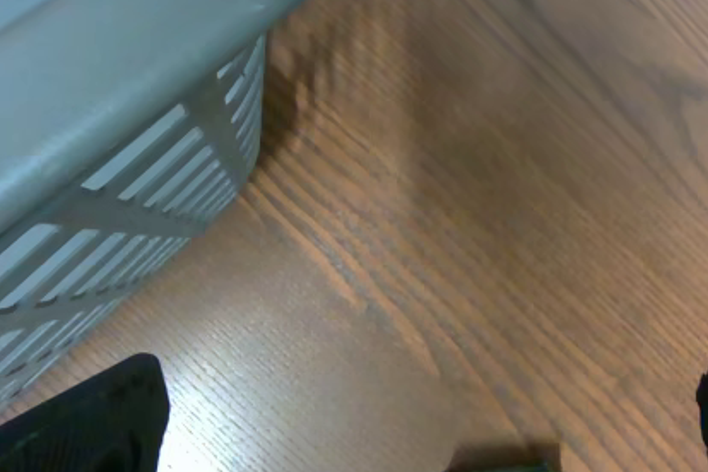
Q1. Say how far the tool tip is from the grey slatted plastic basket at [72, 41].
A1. about 0.08 meters

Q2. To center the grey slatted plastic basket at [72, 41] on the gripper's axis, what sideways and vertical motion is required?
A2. 0.05 meters to the left; 0.06 meters up

